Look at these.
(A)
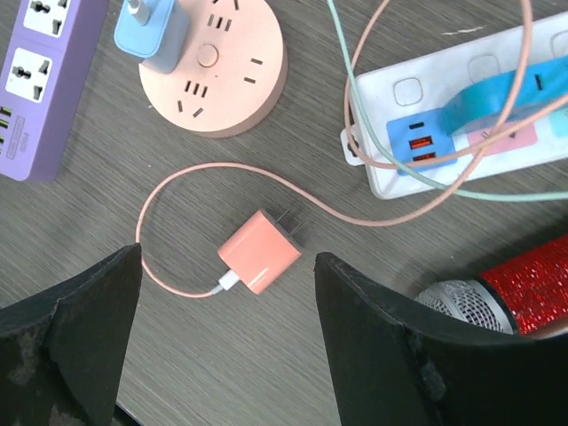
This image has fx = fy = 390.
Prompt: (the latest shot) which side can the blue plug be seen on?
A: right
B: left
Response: B

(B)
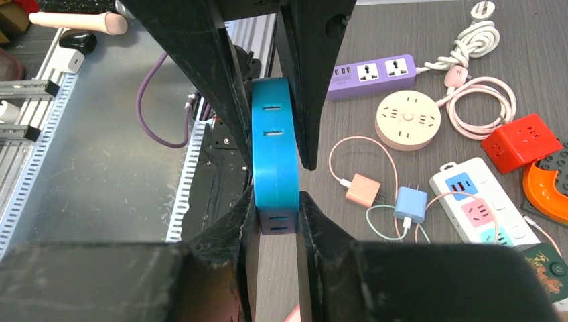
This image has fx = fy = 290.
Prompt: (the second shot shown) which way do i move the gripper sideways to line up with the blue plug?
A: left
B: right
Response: B

